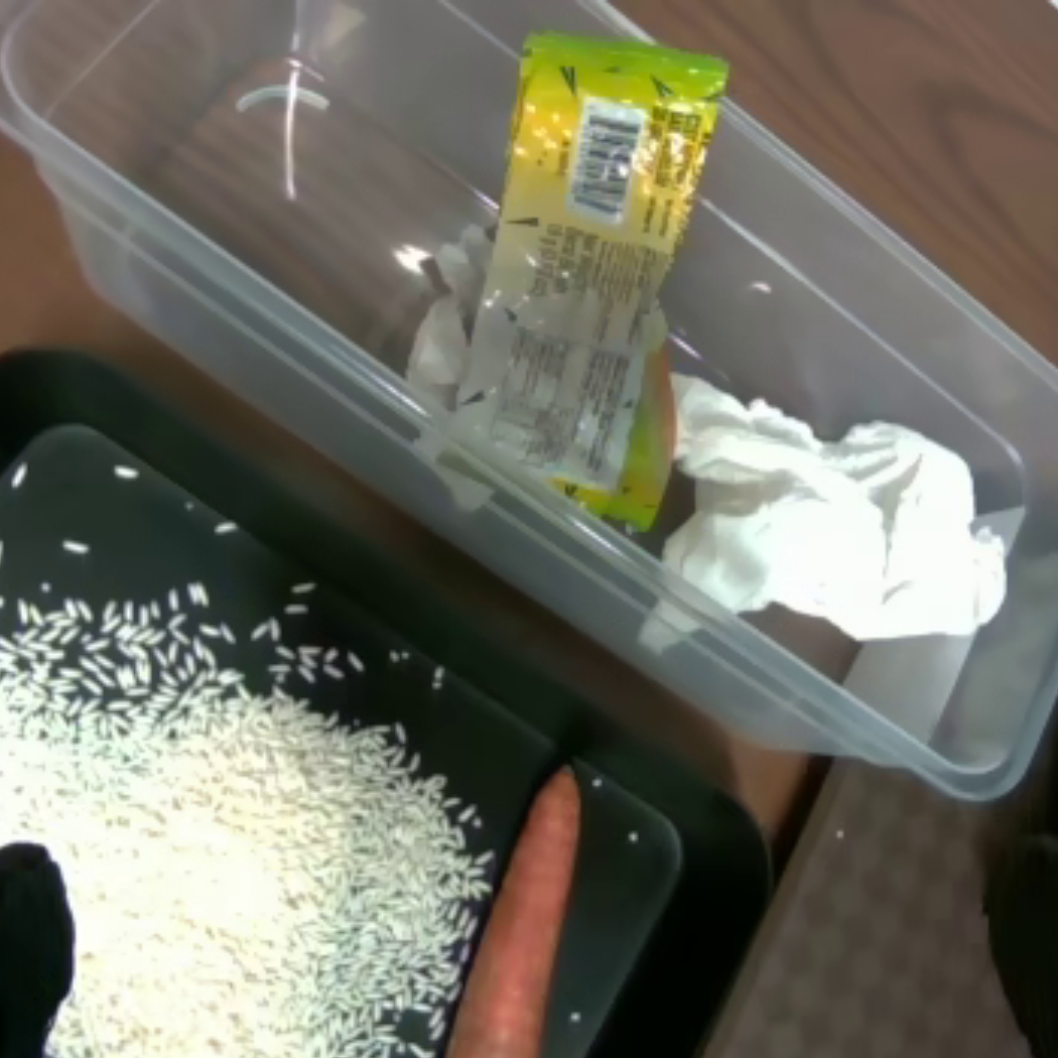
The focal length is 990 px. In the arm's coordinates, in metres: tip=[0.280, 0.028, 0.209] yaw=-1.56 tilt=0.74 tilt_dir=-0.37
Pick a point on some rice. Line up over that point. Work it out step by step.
Rice: at (182, 817)
Where the gripper would land: (287, 804)
Gap right in the picture ≈ -0.029 m
Gap up in the picture ≈ -0.004 m
Picture right, in the arm's axes = (cos(yaw), sin(yaw)) = (cos(-1.56), sin(-1.56)) = (0.011, -1.000)
Picture up, in the arm's axes = (-sin(yaw), cos(yaw)) = (1.000, 0.011)
Move = gap right × picture right + gap up × picture up = -0.029 × (0.011, -1.000) + (-0.004) × (1.000, 0.011) = (-0.004, 0.029) m
New position = tip + move = (0.280, 0.028) + (-0.004, 0.029) = (0.276, 0.057) m
Distance to move = √((-0.004)² + 0.029²) = 0.029 m
Already lined up (within 0.02 m)? 0.029 ≥ 0.02, so no
